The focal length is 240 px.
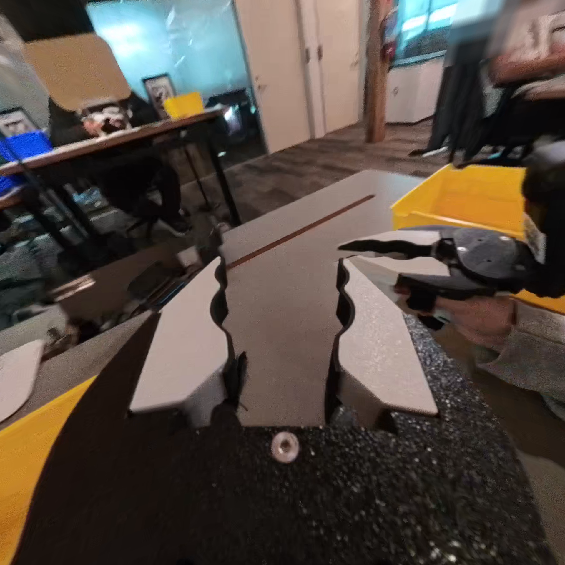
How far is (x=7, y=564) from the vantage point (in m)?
0.223

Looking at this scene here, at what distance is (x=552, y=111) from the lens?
1.196 meters

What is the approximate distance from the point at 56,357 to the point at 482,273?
2.041 feet

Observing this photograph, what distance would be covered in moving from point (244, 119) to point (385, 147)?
2.127 m

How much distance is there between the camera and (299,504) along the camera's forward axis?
42 millimetres

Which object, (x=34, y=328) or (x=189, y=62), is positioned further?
(x=189, y=62)

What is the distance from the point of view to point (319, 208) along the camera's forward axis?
2.191ft

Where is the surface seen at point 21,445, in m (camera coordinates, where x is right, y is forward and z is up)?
(-0.247, 0.224, -0.154)

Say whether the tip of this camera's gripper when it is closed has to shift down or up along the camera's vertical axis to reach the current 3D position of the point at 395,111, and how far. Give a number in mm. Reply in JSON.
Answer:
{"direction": "up", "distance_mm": 2738}

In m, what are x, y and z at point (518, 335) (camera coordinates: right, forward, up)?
(0.213, 0.213, -0.047)

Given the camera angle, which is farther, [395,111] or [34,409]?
[395,111]

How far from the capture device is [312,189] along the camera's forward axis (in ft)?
8.200

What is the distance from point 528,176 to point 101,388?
27.2cm

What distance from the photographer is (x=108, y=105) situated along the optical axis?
1432mm

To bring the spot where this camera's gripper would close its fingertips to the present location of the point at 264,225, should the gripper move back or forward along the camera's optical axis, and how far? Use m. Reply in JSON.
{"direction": "forward", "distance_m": 0.500}

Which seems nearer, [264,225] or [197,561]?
[197,561]

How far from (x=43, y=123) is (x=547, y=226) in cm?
400.4

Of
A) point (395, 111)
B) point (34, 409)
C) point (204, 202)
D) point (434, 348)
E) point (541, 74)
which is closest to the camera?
point (434, 348)

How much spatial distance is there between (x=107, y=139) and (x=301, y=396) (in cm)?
157.2

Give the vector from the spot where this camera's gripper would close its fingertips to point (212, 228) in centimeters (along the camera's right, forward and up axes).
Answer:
(-15.4, 36.9, 10.3)

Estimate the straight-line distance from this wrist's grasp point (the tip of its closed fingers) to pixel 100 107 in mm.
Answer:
1888

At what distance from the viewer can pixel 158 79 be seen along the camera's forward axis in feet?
6.397

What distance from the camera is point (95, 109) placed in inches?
53.84

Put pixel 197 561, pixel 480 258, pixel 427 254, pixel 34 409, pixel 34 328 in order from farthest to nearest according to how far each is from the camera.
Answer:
pixel 34 328, pixel 34 409, pixel 427 254, pixel 480 258, pixel 197 561

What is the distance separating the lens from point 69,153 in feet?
3.835

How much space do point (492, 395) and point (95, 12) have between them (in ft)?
13.643

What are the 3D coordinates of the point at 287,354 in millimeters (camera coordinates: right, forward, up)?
(7, 337, -102)
